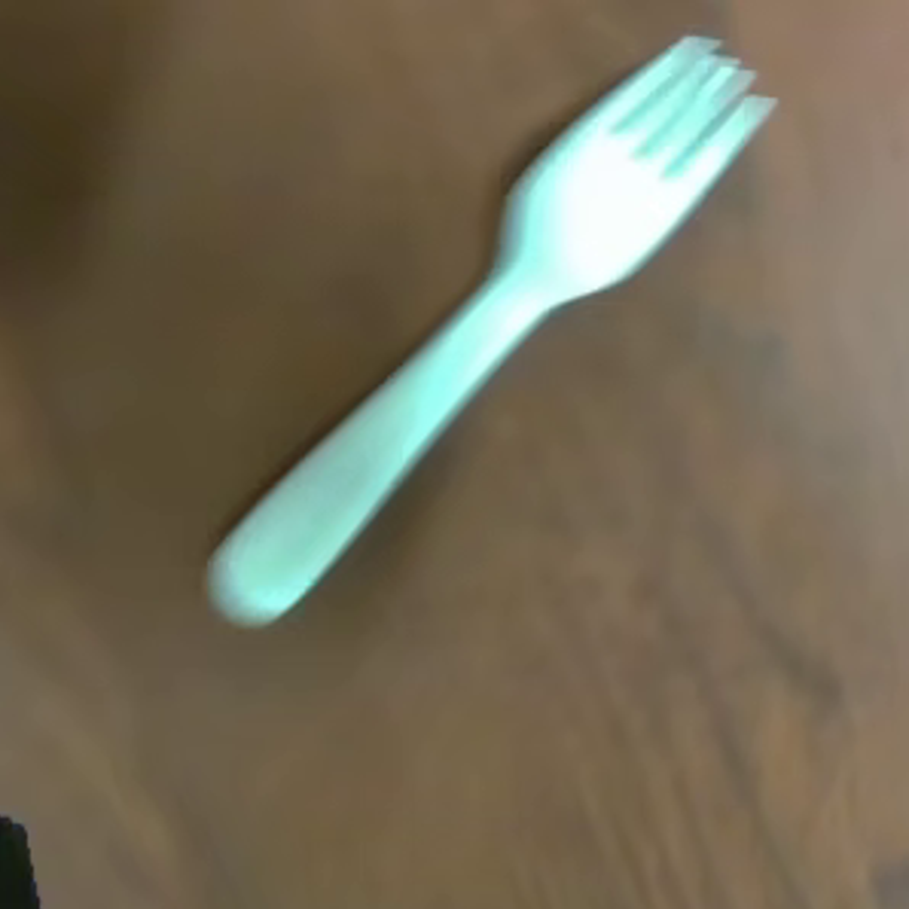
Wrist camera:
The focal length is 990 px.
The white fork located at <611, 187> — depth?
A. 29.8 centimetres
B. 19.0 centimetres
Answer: B.
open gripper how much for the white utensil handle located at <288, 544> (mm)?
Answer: 18 millimetres
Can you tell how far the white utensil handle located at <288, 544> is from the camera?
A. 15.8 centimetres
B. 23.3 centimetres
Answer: B.
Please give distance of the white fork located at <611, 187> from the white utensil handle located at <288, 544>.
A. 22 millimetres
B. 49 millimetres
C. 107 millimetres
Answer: C.
